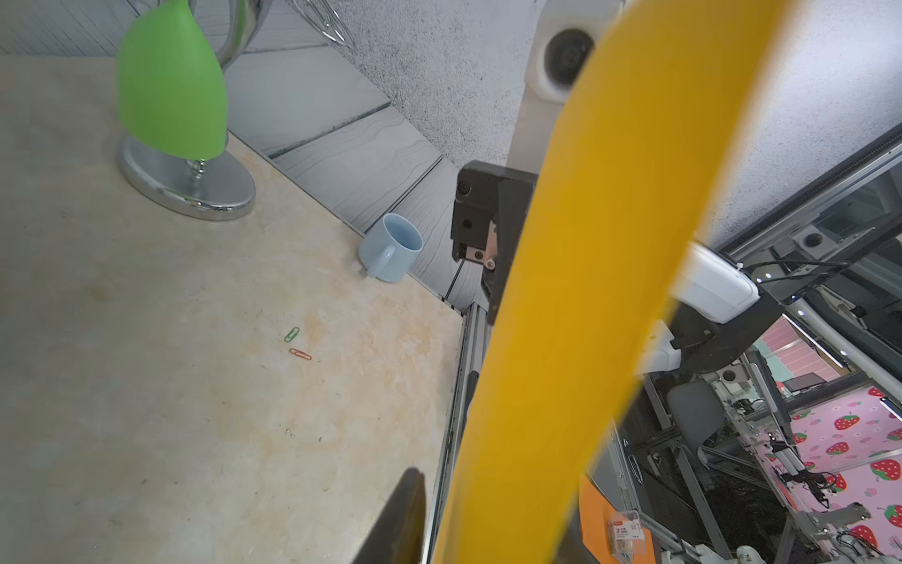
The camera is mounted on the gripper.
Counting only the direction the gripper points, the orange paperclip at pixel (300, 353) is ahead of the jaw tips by 27.5 cm.
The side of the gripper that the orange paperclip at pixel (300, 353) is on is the left.
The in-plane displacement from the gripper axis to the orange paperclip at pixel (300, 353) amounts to 21.2 cm to the left and 15.8 cm down.
